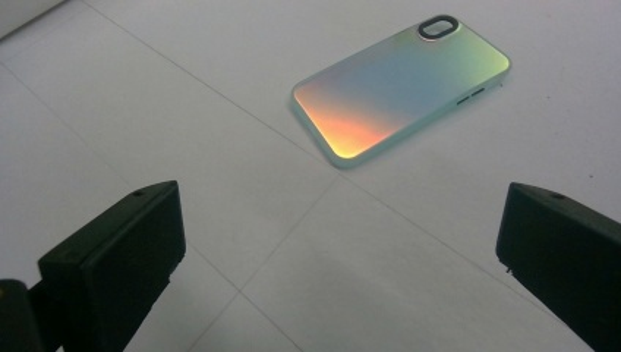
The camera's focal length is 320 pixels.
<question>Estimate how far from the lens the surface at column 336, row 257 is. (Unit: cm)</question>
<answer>18.4 centimeters</answer>
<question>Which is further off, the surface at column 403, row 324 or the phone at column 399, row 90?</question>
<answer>The phone at column 399, row 90</answer>
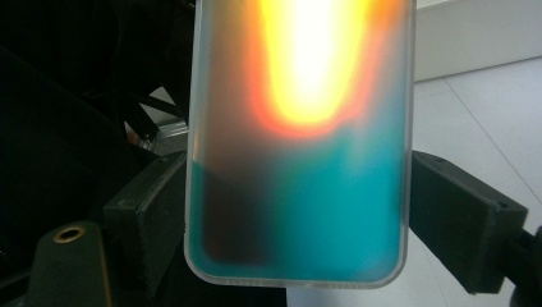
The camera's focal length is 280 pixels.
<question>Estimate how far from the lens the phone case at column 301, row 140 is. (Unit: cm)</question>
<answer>8.1 centimeters</answer>
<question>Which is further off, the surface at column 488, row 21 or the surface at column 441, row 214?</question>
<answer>The surface at column 488, row 21</answer>
